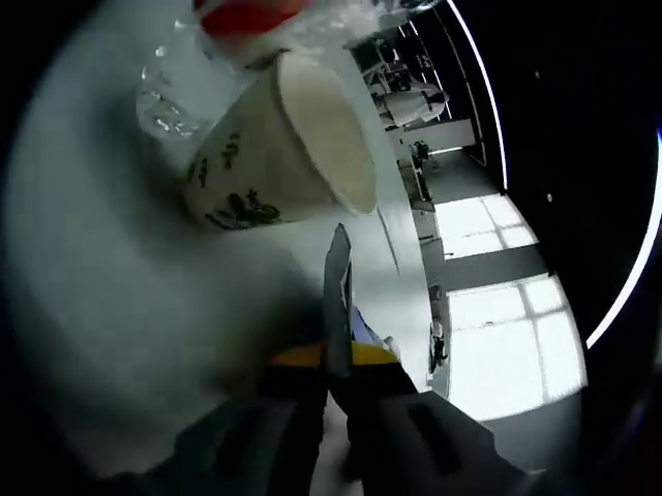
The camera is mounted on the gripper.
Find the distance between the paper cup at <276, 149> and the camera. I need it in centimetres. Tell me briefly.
5.2 centimeters.

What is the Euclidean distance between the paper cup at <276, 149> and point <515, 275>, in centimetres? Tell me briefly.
approx 341.9 centimeters

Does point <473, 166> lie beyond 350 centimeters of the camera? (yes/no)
yes

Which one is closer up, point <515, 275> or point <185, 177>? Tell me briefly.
The closer one is point <185, 177>.

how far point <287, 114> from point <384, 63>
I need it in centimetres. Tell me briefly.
Close to 265.6 centimeters.

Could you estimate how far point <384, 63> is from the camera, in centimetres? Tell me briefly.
It's roughly 172.7 centimeters from the lens.

